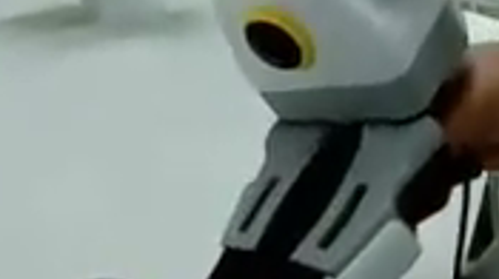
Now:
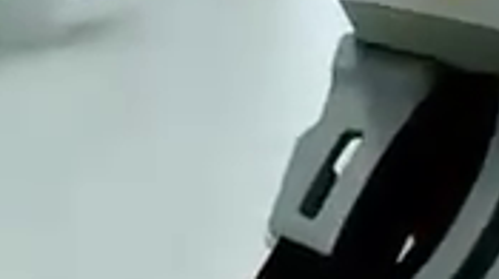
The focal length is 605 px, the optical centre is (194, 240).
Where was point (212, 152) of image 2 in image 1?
[226, 135]
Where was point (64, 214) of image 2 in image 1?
[111, 158]
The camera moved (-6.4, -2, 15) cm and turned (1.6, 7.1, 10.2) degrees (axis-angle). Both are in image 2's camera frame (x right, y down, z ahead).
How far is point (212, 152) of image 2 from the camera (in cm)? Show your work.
Same point in image 1: (226, 135)
Lens distortion: small
Corrected for the turn = (226, 135) rotated by (-1.6, -7.1, -10.2) degrees = (134, 155)
Parallax in x = 134 - 212 = -78 px
Pixels from centre = 134 - 194 = -60 px
Depth = (focal length * move right - pixels from centre * move ahead) / parallax = (605 * (-6.4) - (-60) * 15) / (-78) = (-3872 - (-900)) / (-78) = -2972 / (-78) = 38.1 cm
